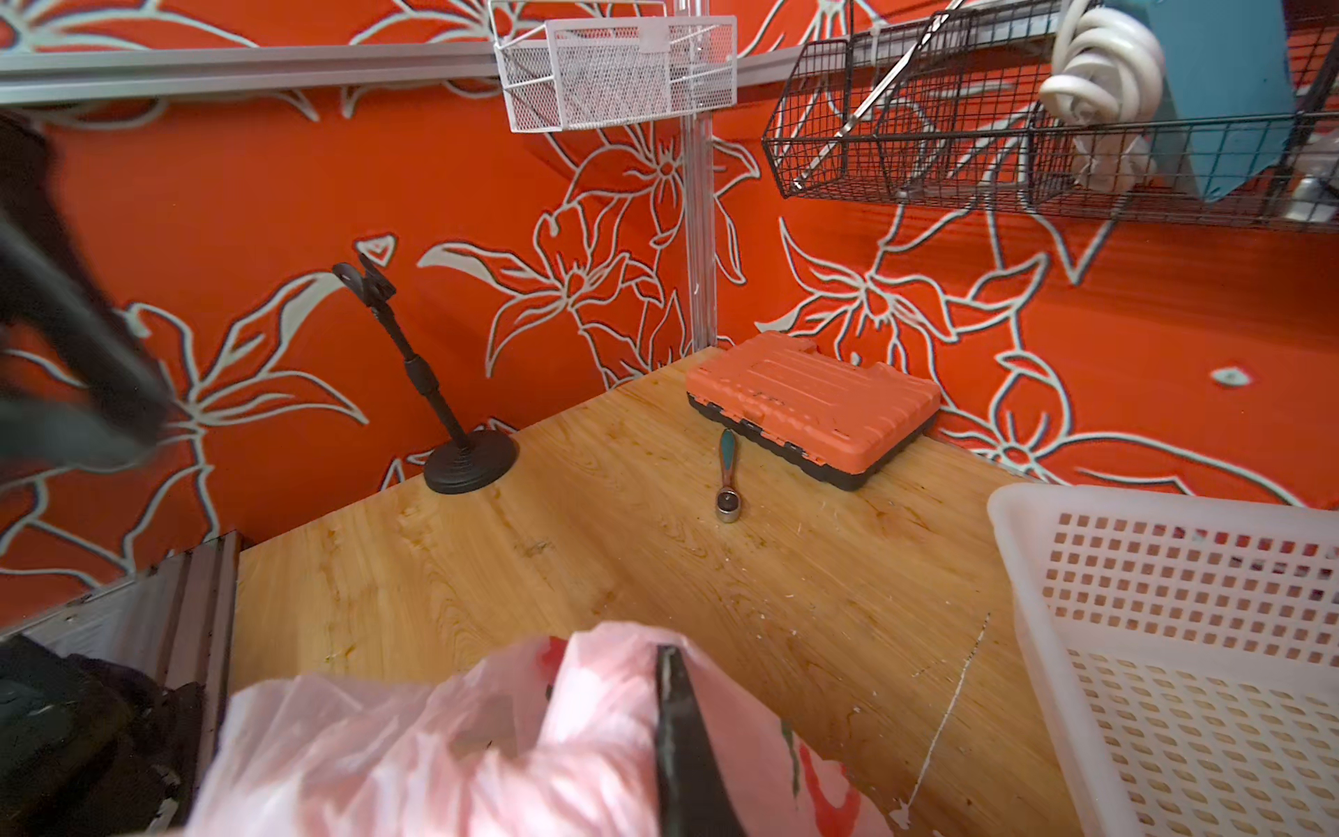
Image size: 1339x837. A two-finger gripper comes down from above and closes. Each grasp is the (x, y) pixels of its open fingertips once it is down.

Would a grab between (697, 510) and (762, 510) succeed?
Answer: Yes

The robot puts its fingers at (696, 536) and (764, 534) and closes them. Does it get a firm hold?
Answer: No

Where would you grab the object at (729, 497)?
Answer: [[706, 509], [751, 510]]

